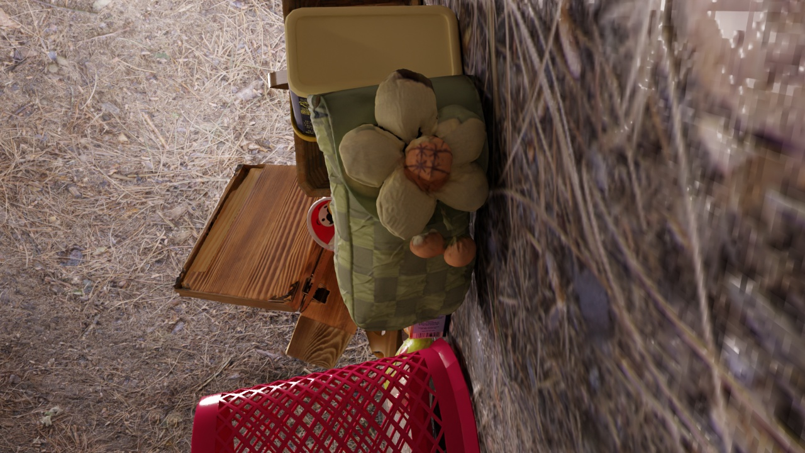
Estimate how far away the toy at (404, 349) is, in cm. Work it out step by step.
Opposite edges: (420, 337), (387, 411)
Actual size ≈ 9.7 cm
Apparent size = √((420 − 387)² + (411 − 337)²) = 81 px
Focal length ≈ 580 px
Depth = focal length × actual size / apparent size = 580 × 9.7 / 81 = 69.5 cm
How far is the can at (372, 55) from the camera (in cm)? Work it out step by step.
Opposite edges: (285, 53), (459, 42)
Actual size ≈ 14.1 cm
Apparent size = √((459 − 285)² + (53 − 42)²) = 174 px
Depth = focal length × actual size / apparent size = 580 × 14.1 / 174 = 47.0 cm
